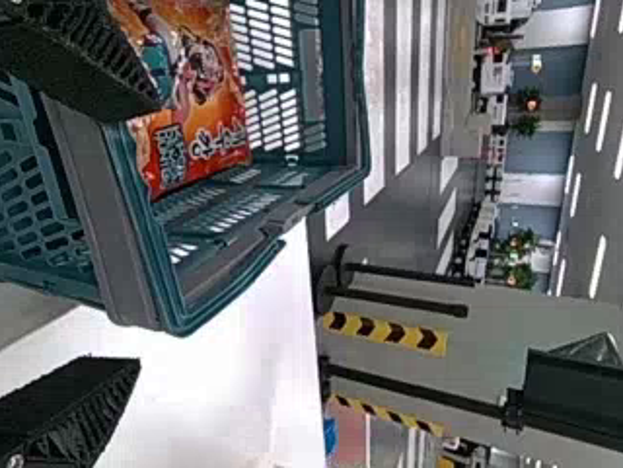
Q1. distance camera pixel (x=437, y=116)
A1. about 487 centimeters

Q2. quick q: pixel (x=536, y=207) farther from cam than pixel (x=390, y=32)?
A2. yep

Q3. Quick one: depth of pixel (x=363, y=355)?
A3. about 278 centimeters

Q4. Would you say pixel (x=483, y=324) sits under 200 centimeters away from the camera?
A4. nope

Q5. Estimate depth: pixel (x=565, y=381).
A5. about 156 centimeters

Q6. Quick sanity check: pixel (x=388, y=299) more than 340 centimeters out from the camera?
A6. nope

